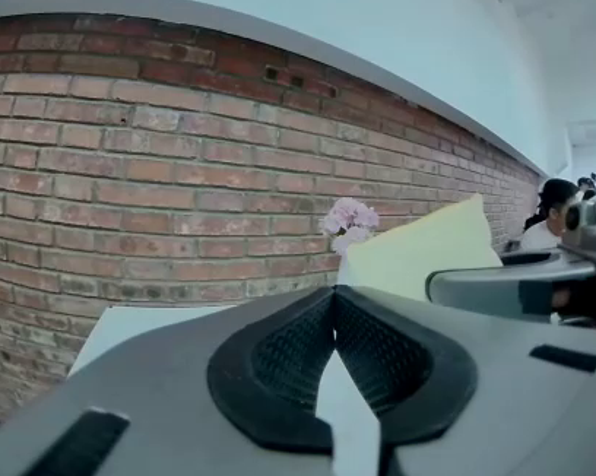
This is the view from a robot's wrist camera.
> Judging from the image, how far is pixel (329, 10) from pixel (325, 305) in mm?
620
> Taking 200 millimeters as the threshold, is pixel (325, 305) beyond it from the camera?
No
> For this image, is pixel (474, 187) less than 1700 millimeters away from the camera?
Yes
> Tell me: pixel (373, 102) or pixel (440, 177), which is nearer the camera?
pixel (373, 102)
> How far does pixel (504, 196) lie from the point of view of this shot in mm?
1189
